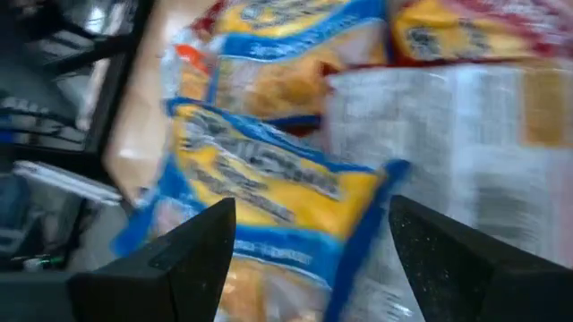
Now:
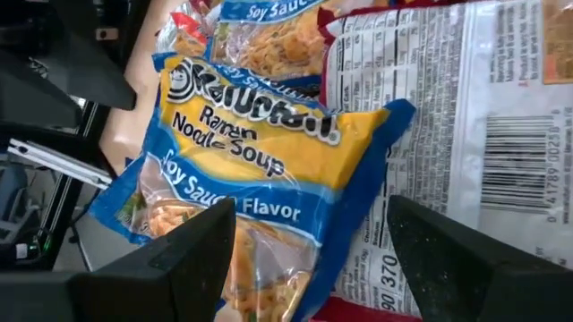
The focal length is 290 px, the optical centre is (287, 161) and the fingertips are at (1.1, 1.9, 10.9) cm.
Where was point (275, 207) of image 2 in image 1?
[287, 251]
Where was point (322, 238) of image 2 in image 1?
[332, 282]
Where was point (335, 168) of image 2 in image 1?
[340, 220]
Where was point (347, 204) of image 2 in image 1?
[355, 249]
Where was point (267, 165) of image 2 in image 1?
[278, 213]
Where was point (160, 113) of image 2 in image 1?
[176, 159]
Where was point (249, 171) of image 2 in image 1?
[262, 217]
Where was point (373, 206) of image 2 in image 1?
[378, 247]
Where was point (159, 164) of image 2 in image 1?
[179, 207]
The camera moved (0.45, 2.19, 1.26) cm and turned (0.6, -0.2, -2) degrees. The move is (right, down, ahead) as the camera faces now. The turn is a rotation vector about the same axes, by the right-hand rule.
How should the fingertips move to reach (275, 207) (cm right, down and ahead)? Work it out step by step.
Same point in image 1: (287, 251)
Lens distortion: small
Corrected for the turn = (287, 251) rotated by (-0.6, 0.2, 2) degrees = (285, 254)
Disparity in y = 254 − 207 = 47 px
Pixels from centre = 254 − 161 = 93 px
Depth = (focal length × move down − pixels from centre × move ahead) ÷ disparity = (290 × 2.19 − 93 × 1.26) ÷ 47 = (635.1 − 117.18) ÷ 47 = 517.92 ÷ 47 = 11.0 cm
Right of the camera = (x − centre x) × depth ÷ focal length = (275 − 287) × 11.0 ÷ 290 = -0.5 cm
Down from the camera = (y − centre y) × depth ÷ focal length = (207 − 161) × 11.0 ÷ 290 = 1.7 cm
From the fingertips = (right, down, depth) − fingertips = (-0.5, 1.7, 11.0) − (1.1, 1.9, 10.9) = (-1.6, -0.2, 0.1) cm
Between the fingers? yes
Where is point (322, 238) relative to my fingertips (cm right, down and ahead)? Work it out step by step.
Same point in image 1: (332, 282)
Lens distortion: small
Corrected for the turn = (332, 282) rotated by (-0.6, 0.2, 2) degrees = (329, 287)
Disparity in y = 287 − 238 = 49 px
Pixels from centre = 287 − 161 = 126 px
Depth = (focal length × move down − pixels from centre × move ahead) ÷ disparity = (290 × 2.19 − 126 × 1.26) ÷ 49 = (635.1 − 158.76) ÷ 49 = 476.34 ÷ 49 = 9.7 cm
Right of the camera = (x − centre x) × depth ÷ focal length = (322 − 287) × 9.7 ÷ 290 = 1.2 cm
Down from the camera = (y − centre y) × depth ÷ focal length = (238 − 161) × 9.7 ÷ 290 = 2.6 cm
From the fingertips = (right, down, depth) − fingertips = (1.2, 2.6, 9.7) − (1.1, 1.9, 10.9) = (0.1, 0.7, -1.2) cm
Between the fingers? yes
